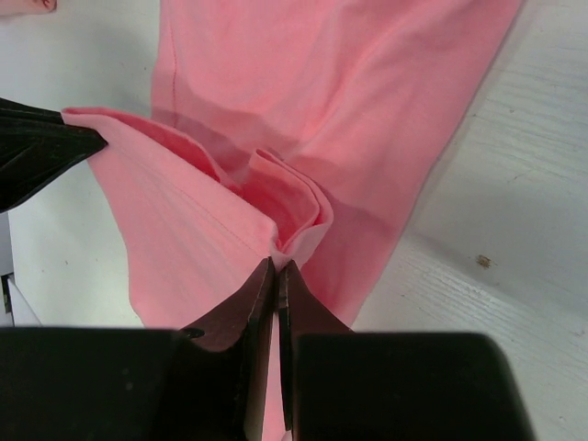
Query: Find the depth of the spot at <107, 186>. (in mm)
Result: approx. 263 mm
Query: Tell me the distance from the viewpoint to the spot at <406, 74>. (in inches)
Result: approx. 6.2 in
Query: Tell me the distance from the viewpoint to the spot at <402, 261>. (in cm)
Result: approx. 18.5 cm
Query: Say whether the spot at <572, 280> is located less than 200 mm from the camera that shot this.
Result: yep
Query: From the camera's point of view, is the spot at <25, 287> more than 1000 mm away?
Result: nope
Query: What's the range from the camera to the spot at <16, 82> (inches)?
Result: approx. 19.2 in
